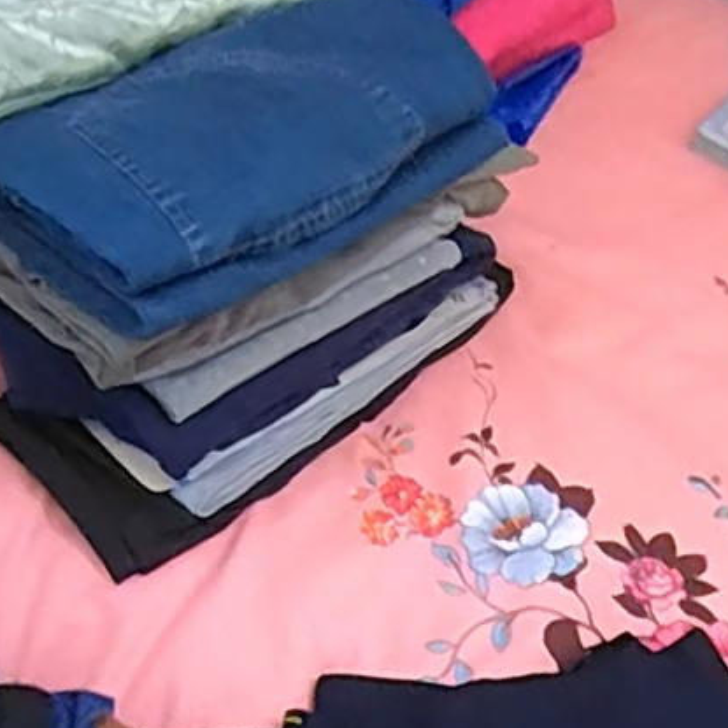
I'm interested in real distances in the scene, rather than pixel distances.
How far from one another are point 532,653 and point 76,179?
0.32 meters

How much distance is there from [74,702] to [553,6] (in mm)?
656

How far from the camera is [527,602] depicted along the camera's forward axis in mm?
536

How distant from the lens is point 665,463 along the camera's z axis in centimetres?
60.8

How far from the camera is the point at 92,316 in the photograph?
47.9 cm

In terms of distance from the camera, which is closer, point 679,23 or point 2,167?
point 2,167

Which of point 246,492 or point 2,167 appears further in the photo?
point 246,492

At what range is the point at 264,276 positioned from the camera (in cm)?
50.1

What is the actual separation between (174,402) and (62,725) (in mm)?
183

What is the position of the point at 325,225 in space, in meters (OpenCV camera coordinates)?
(-0.020, -0.069, 0.520)

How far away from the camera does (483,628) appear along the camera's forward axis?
20.57 inches

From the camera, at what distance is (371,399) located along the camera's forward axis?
0.61 metres

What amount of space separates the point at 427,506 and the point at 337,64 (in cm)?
24.9

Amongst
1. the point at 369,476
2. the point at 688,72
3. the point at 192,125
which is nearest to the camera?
the point at 192,125

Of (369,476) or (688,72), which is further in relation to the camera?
(688,72)

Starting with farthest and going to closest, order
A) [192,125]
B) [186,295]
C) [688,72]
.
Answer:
[688,72], [192,125], [186,295]

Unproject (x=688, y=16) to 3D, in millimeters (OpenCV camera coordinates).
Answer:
(298, -322, 997)

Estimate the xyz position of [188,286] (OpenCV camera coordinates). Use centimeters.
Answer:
(-8.1, -3.5, 47.0)

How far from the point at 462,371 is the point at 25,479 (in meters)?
0.27

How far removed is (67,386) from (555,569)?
0.28 meters

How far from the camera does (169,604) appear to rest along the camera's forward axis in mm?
509

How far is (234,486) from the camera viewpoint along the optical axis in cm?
55.0

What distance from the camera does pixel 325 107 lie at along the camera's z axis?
0.54 meters
